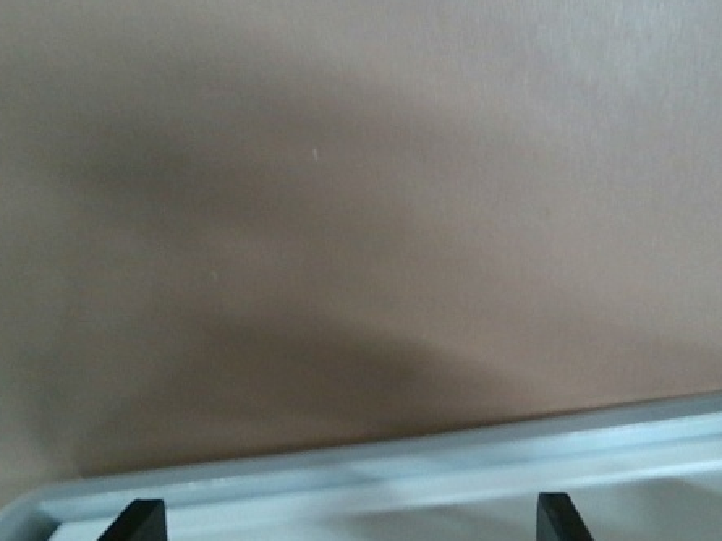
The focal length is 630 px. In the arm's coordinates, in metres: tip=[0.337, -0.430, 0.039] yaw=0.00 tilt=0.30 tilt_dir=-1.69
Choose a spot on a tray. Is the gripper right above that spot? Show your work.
Tray: pixel (344, 515)
Going straight down, the gripper lands at: (363, 451)
Error right in the image ≈ -0.005 m
Error up in the image ≈ -0.016 m
Image right, in the arm's axes = (cos(yaw), sin(yaw)) = (cos(0.00), sin(0.00)) = (1.000, 0.000)
Image up, in the arm's axes = (-sin(yaw), cos(yaw)) = (0.000, 1.000)
Move = error right × image right + error up × image up = -0.005 × (1.000, 0.000) + (-0.016) × (0.000, 1.000) = (-0.005, -0.016) m
New position = tip + move = (0.337, -0.430) + (-0.005, -0.016) = (0.332, -0.446) m
Length of the move = √((-0.005)² + (-0.016)²) = 0.017 m
Lined up (within 0.02 m)? 0.017 < 0.02, so yes
